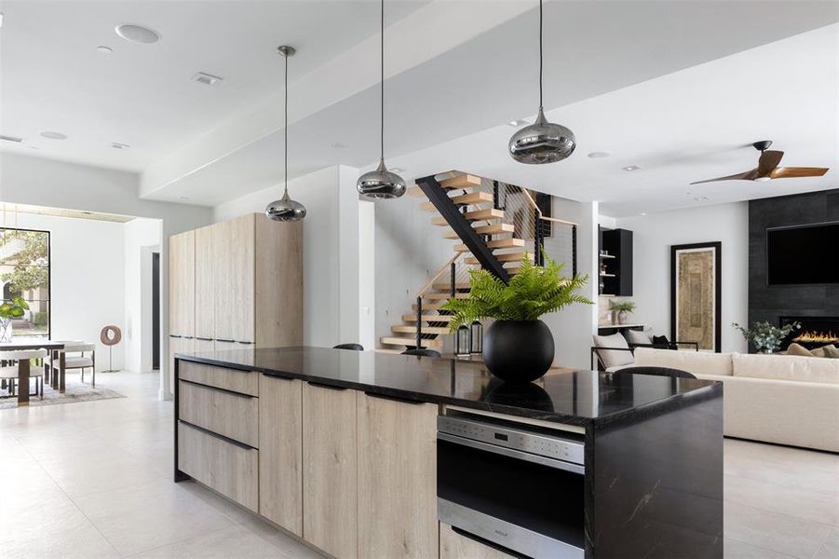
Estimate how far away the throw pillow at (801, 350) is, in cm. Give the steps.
Edges: (786, 352), (813, 354)
Physical size ≈ 24.9 cm
Apparent size = √((813 − 786)² + (354 − 352)²) = 27 px
Focal length ≈ 560 px
Depth = focal length × physical size ÷ apparent size = 560 × 24.9 ÷ 27 = 516.4 cm
